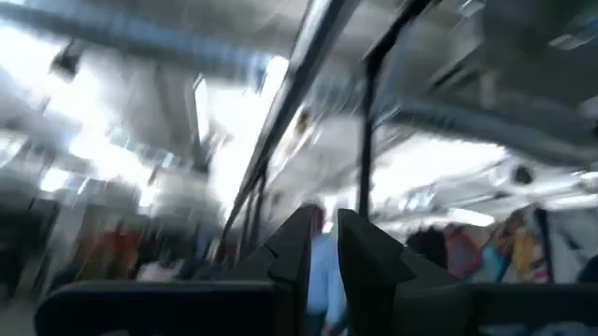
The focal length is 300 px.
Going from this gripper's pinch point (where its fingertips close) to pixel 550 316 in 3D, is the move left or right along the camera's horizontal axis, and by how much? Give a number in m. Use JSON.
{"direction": "right", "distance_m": 0.021}

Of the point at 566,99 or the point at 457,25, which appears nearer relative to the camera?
the point at 457,25

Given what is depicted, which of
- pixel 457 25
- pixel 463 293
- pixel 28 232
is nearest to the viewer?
pixel 463 293

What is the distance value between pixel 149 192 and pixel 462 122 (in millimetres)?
4684

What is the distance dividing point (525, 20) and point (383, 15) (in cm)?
94.1

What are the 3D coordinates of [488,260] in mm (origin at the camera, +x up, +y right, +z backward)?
(-777, 1613, -2587)

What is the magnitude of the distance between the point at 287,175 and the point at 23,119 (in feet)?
11.618

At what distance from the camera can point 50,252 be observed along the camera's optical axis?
4.327 meters

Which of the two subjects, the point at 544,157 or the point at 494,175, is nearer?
the point at 544,157

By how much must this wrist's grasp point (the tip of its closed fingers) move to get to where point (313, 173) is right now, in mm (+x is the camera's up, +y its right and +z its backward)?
(-14, 171, -4380)

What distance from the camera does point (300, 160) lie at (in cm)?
427.6

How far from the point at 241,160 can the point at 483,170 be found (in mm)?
3289

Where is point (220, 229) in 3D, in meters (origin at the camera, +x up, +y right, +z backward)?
(-0.961, -1.337, -4.989)

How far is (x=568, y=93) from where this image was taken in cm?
236.8

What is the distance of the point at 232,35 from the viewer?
236.7 cm

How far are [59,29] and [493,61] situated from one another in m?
3.288

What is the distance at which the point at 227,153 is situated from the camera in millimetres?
4376

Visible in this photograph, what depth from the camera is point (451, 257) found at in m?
2.945

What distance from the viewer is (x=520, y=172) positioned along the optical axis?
3466 mm

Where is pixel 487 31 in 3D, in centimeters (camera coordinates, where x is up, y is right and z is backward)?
(97.2, 129.4, -208.2)

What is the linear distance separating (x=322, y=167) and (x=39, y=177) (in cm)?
438.4

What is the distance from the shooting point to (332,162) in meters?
4.276

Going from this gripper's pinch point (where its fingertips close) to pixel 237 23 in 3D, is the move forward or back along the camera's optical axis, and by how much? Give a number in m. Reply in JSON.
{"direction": "forward", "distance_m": 2.178}

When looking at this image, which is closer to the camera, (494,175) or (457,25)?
(457,25)

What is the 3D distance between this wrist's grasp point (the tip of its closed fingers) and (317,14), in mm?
1589

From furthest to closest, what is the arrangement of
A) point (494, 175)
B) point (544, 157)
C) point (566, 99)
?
point (494, 175)
point (544, 157)
point (566, 99)

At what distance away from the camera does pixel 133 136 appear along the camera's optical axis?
13.880 ft
